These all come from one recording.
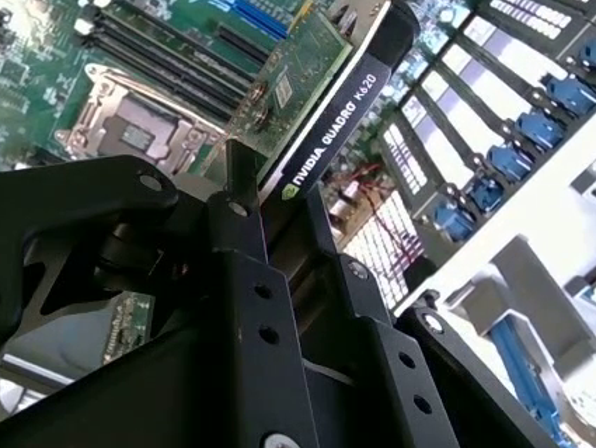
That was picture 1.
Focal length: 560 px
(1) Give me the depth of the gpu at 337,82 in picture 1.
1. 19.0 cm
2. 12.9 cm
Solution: 2.
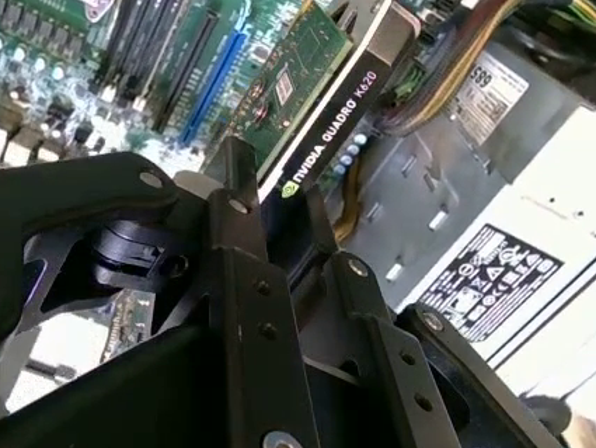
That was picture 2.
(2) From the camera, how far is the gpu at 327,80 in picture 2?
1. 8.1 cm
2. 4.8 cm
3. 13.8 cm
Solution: 3.
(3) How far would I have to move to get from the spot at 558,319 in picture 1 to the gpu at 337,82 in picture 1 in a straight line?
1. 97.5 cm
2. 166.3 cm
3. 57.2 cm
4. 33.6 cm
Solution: 4.
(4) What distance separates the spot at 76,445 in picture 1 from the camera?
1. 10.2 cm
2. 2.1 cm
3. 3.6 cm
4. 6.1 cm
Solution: 4.
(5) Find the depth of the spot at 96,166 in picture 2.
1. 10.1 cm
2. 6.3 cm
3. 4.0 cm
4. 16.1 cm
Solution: 1.
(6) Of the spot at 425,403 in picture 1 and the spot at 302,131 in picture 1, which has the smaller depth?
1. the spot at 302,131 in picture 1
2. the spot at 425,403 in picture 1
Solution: 2.
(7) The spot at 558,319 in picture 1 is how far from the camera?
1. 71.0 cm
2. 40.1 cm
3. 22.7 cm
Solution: 2.
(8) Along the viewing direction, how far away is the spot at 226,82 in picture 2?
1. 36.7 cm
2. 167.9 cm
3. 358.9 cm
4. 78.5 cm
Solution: 1.
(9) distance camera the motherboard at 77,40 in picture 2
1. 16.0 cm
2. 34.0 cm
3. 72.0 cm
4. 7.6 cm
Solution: 2.
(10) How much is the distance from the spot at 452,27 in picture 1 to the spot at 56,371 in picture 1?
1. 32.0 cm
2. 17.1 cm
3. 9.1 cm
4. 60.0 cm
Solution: 1.
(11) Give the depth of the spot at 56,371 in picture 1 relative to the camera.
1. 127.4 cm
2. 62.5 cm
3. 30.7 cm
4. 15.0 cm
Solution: 3.
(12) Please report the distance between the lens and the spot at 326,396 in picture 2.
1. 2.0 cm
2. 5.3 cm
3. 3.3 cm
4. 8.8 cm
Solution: 4.
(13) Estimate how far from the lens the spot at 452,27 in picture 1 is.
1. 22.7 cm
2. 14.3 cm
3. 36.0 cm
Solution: 3.
